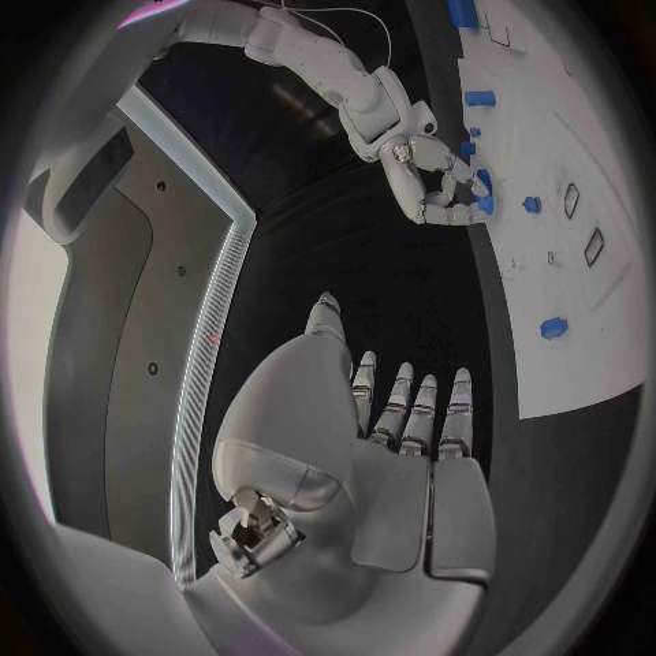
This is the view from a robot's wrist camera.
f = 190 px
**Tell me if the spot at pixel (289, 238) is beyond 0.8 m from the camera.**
yes

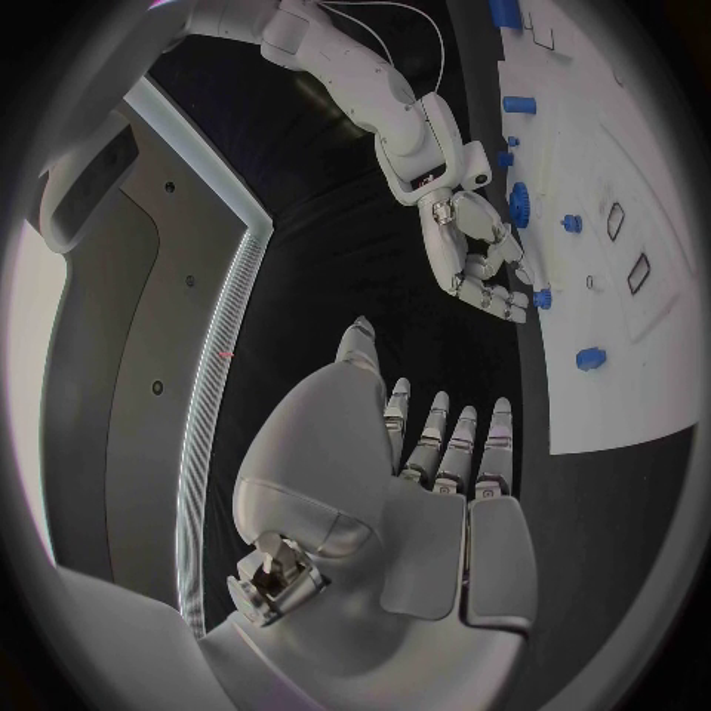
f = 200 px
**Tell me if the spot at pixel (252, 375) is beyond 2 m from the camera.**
no

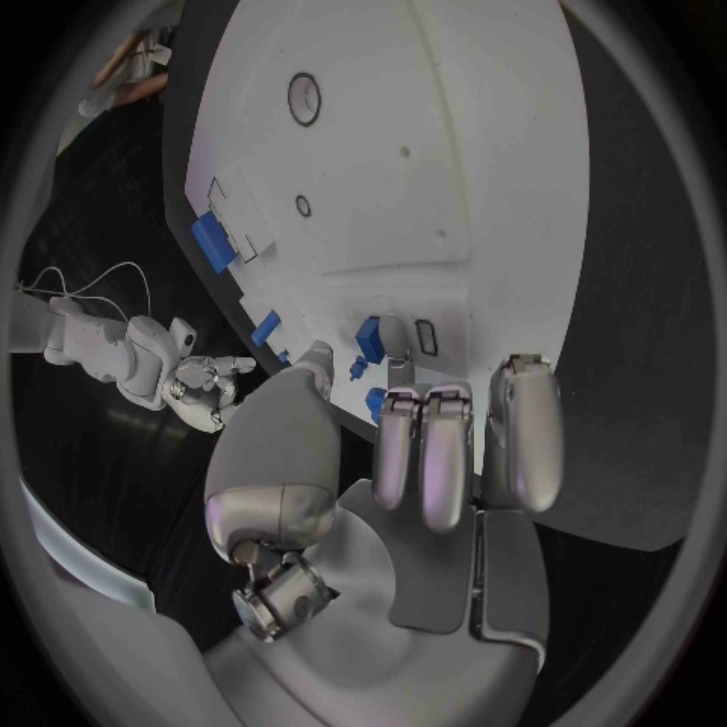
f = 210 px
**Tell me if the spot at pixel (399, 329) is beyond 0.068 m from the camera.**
yes

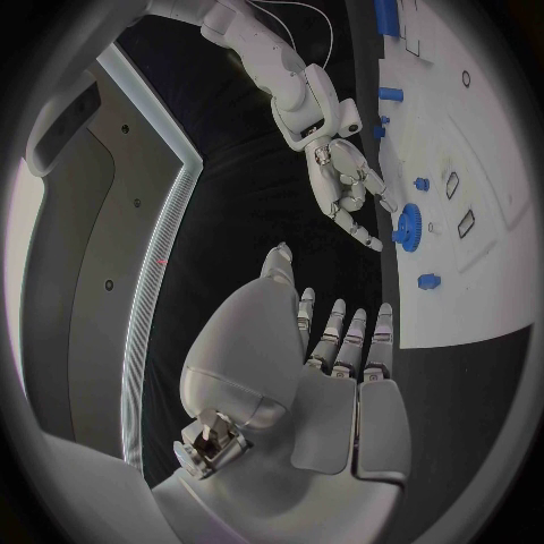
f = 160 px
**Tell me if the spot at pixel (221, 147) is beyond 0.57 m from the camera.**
yes

